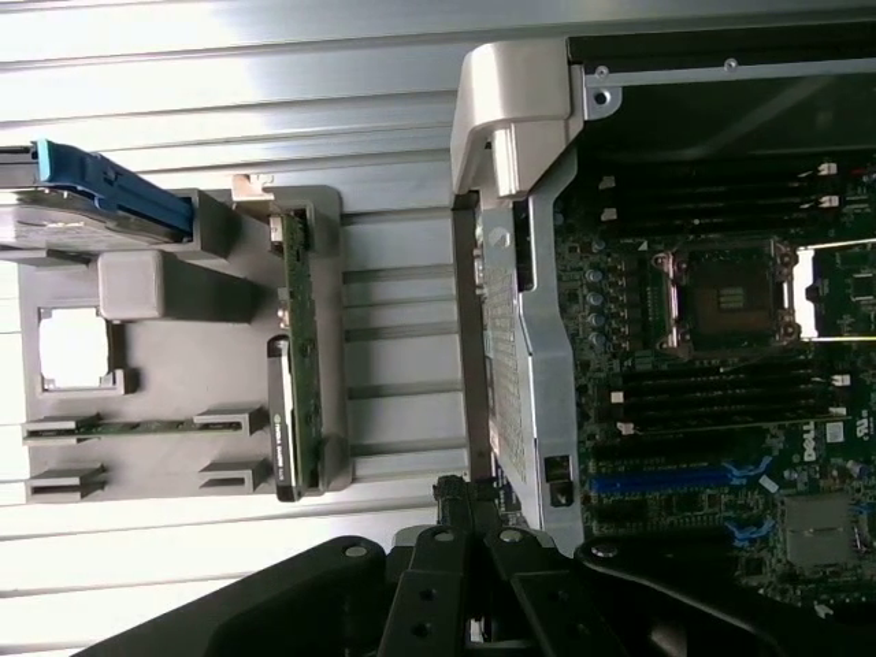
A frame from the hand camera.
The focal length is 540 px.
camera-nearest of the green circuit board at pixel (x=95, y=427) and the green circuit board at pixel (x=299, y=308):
the green circuit board at pixel (x=299, y=308)
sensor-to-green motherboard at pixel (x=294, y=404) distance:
29.0 centimetres
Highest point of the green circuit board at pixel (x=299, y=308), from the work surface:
8.5 centimetres
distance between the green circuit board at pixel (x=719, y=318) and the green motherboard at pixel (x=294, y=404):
27.5 centimetres
